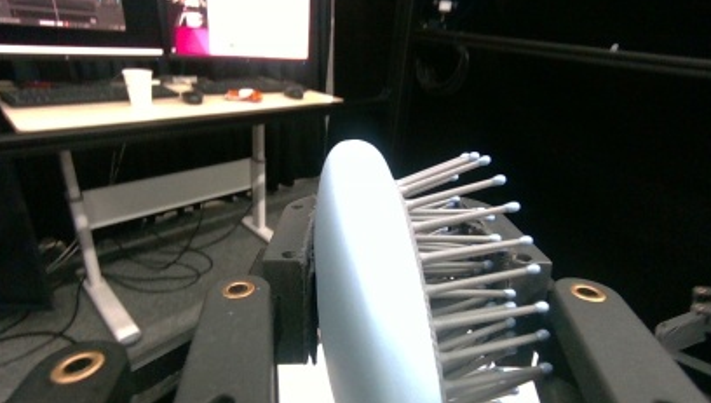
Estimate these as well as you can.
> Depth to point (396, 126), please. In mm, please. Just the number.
1495
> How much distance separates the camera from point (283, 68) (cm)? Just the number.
180.0
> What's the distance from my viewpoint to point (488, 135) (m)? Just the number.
1.350
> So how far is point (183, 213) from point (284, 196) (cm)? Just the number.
57.4
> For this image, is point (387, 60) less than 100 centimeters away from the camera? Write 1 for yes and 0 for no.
0
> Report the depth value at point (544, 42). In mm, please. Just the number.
1104
